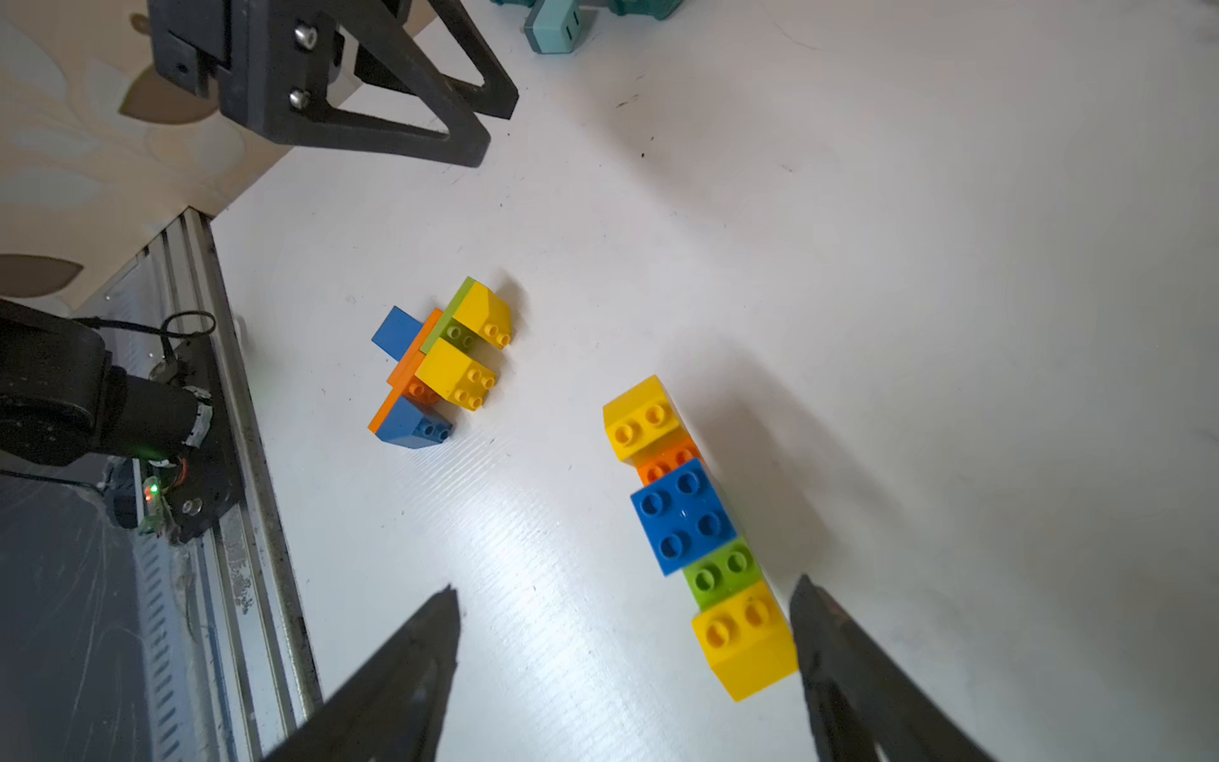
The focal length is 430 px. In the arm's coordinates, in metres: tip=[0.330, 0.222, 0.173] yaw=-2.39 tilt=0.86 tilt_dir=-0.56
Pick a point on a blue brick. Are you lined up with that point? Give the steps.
Blue brick: pixel (679, 506)
Spot straight below the gripper: (699, 577)
Gap right in the picture ~ 0.004 m
Gap up in the picture ~ 0.029 m
Picture right, in the arm's axes = (cos(yaw), sin(yaw)) = (cos(-2.39), sin(-2.39)) = (-0.731, -0.683)
Picture up, in the arm's axes = (-sin(yaw), cos(yaw)) = (0.683, -0.731)
Move = gap right * picture right + gap up * picture up = 0.004 * (-0.731, -0.683) + 0.029 * (0.683, -0.731) = (0.017, -0.024) m
Target = tip + move = (0.330, 0.222) + (0.017, -0.024) = (0.347, 0.198) m
Distance to move = sqrt(0.017**2 + (-0.024)**2) = 0.029 m
Lined up (within 0.02 m)? 0.029 >= 0.02, so no
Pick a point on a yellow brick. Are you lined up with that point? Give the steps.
Yellow brick: pixel (743, 630)
Spot straight below the gripper: (699, 577)
Gap right in the picture ~ 0.024 m
Gap up in the picture ~ -0.012 m
Picture right, in the arm's axes = (cos(yaw), sin(yaw)) = (cos(-2.39), sin(-2.39)) = (-0.731, -0.683)
Picture up, in the arm's axes = (-sin(yaw), cos(yaw)) = (0.683, -0.731)
Move = gap right * picture right + gap up * picture up = 0.024 * (-0.731, -0.683) + (-0.012) * (0.683, -0.731) = (-0.026, -0.008) m
Target = tip + move = (0.330, 0.222) + (-0.026, -0.008) = (0.304, 0.214) m
Distance to move = sqrt((-0.026)**2 + (-0.008)**2) = 0.027 m
Lined up (within 0.02 m)? 0.027 >= 0.02, so no
